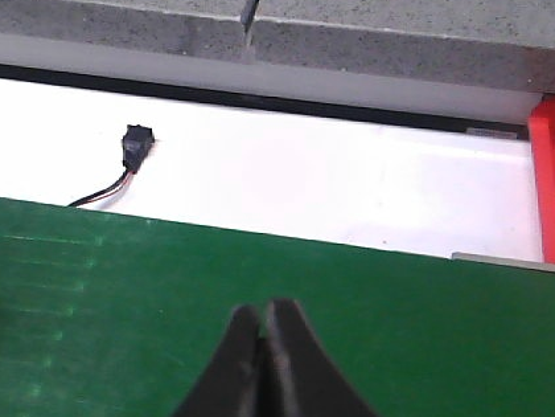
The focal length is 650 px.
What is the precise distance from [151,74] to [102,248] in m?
0.227

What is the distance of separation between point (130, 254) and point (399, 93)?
0.255 m

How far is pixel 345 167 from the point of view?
0.493 m

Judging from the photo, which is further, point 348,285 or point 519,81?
point 519,81

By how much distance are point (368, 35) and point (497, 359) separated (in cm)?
23.6

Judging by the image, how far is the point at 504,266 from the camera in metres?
0.351

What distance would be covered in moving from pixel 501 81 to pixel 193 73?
0.235 metres

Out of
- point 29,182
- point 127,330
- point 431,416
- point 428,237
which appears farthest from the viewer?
point 29,182

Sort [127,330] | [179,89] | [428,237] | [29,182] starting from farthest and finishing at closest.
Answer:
1. [179,89]
2. [29,182]
3. [428,237]
4. [127,330]

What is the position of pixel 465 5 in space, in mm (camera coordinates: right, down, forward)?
(134, -144, 464)

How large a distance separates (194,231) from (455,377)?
0.508 feet

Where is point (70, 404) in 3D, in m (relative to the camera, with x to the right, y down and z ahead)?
(-0.096, 0.090, 0.306)

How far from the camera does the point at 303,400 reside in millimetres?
81

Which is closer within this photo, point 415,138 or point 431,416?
point 431,416

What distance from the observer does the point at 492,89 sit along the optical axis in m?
0.479

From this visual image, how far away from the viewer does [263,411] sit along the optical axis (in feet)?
0.297

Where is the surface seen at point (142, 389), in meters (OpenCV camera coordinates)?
(-0.064, 0.085, 0.310)

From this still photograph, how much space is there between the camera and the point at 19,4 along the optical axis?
48.4 cm

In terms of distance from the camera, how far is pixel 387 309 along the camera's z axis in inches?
13.23

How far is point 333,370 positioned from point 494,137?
460 mm

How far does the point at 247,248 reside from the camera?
35.9 cm

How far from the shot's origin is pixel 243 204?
46.9 cm

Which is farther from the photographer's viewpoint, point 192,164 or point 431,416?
point 192,164
